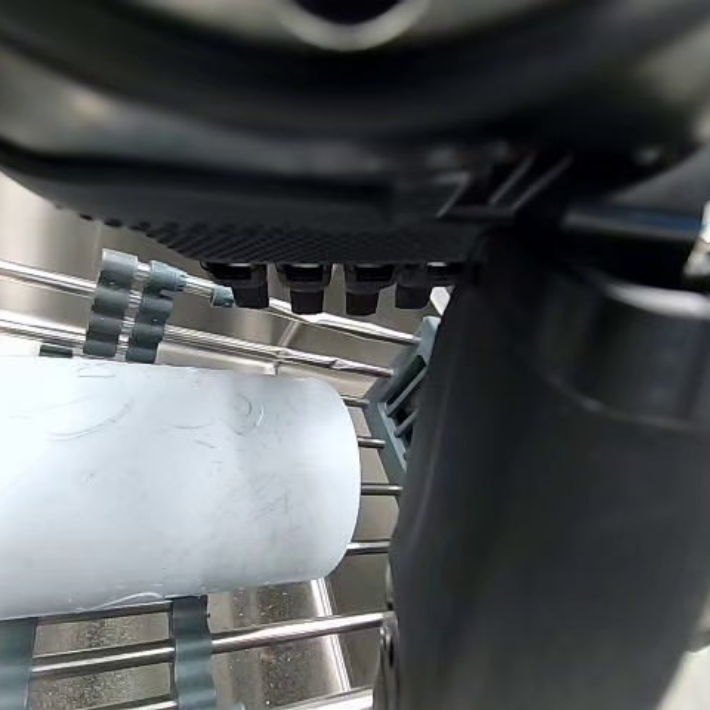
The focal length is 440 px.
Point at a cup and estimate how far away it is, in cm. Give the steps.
Position in the image: (142, 490)
Endpoints: (146, 364), (146, 601)
Size in the image = 601 − 364 = 237 px
True size ≈ 6.4 cm
Distance = focal length × true size / size in the image = 440 × 6.4 / 237 = 11.9 cm
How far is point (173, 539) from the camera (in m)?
0.114
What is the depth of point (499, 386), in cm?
5.2
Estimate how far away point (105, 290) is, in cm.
16.5
